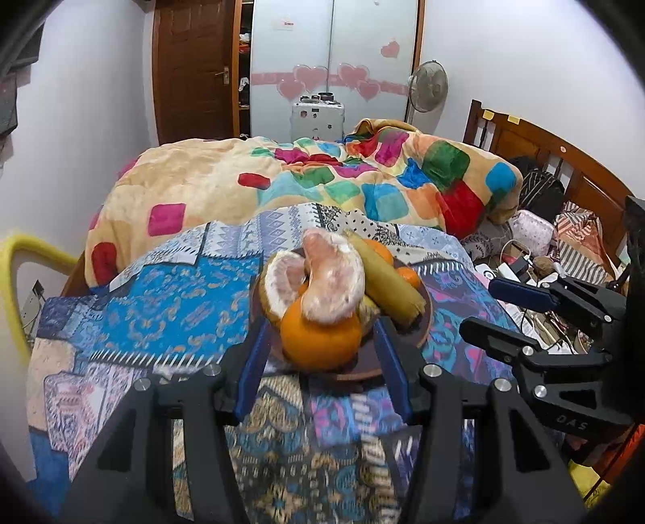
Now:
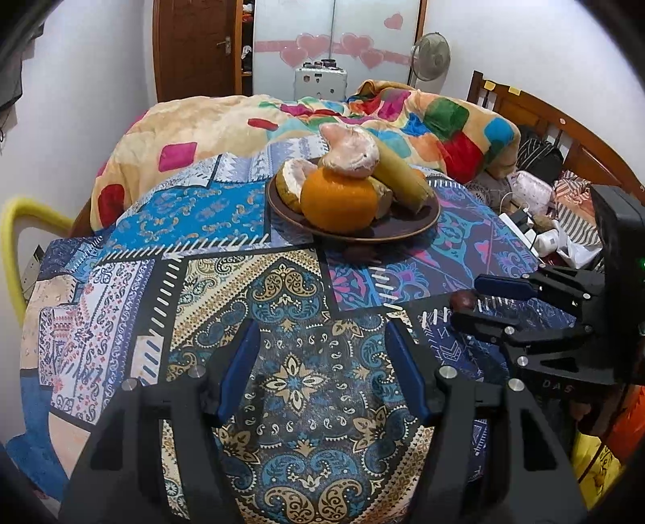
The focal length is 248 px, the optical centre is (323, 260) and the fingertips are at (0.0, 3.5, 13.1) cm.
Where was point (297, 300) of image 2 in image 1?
[280, 434]
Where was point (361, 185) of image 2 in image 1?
[342, 329]
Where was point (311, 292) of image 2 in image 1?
[293, 426]
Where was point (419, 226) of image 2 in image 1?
[408, 346]
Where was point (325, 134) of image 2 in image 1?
[308, 248]
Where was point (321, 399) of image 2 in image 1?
[300, 516]
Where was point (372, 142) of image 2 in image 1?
[358, 271]
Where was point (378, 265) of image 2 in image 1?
[360, 393]
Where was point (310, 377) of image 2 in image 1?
[291, 501]
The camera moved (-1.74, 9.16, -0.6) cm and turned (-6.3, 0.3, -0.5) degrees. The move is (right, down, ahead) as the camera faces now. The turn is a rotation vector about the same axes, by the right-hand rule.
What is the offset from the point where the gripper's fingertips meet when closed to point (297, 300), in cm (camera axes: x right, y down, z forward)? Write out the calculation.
Match in image 1: (280, 434)
Lens distortion: too large to triangulate
Depth by eye ~ 18.1 cm
Right of the camera = (x - centre x) * depth / focal length = (297 - 323) * 18.1 / 248 = -1.9 cm
Down from the camera = (y - centre y) * depth / focal length = (300 - 260) * 18.1 / 248 = 2.9 cm
From the fingertips = (right, down, depth) - fingertips = (-1.9, 2.9, 18.1) - (0.0, 3.5, 13.1) = (-1.9, -0.6, 5.0) cm
Between the fingers? no
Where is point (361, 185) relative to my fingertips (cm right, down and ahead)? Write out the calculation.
Match in image 1: (342, 329)
Lens distortion: small
Without the rotation = (342, 329) rotated by (6.3, -0.3, 0.5) degrees = (340, 301)
Disparity in y = 301 - 185 = 116 px
Pixels from centre = 301 - 260 = 41 px
Depth = (focal length * move down - pixels from centre * move ahead) / disparity = (248 * 9.16 - 41 * (-0.6)) / 116 = (2271.68 - (-24.6)) / 116 = 2296.28 / 116 = 19.8 cm
Right of the camera ~ 3.1 cm
Down from the camera ~ -6.2 cm
From the fingertips = (right, down, depth) - fingertips = (3.1, -6.2, 19.8) - (0.0, 3.5, 13.1) = (3.1, -9.7, 6.7) cm
Between the fingers? no
